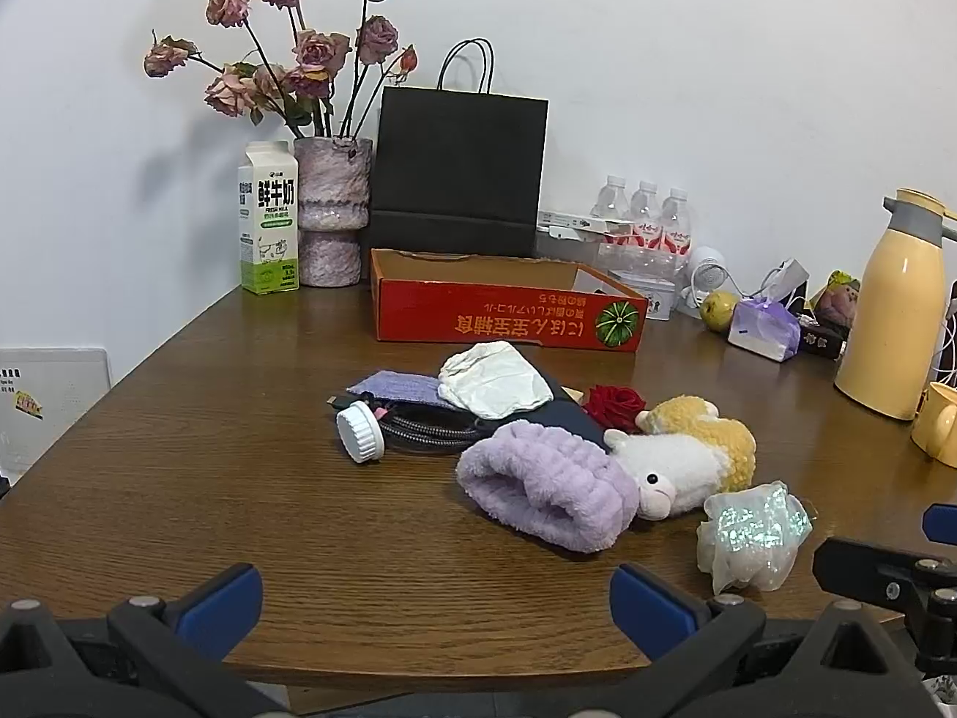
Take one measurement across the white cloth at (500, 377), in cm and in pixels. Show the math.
Real size ≈ 7.8 cm
Edge pixels: (440, 396), (533, 367)
Size in the image = √((533 - 440)² + (396 - 367)²) = 97 px
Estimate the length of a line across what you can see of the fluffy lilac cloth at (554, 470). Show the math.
Real size ≈ 6.2 cm
Edge pixels: (525, 531), (573, 433)
Size in the image = √((573 - 525)² + (531 - 433)²) = 109 px
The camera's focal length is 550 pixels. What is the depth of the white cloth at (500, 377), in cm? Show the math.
Distance from the camera = focal length · real size / size in the image = 550 · 7.8 / 97 = 44.2 cm
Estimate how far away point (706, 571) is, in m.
0.274
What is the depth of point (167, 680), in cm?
6.7
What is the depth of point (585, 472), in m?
0.284
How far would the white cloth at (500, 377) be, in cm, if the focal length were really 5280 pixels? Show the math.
Distance from the camera = focal length · real size / size in the image = 5280 · 7.8 / 97 = 424.6 cm
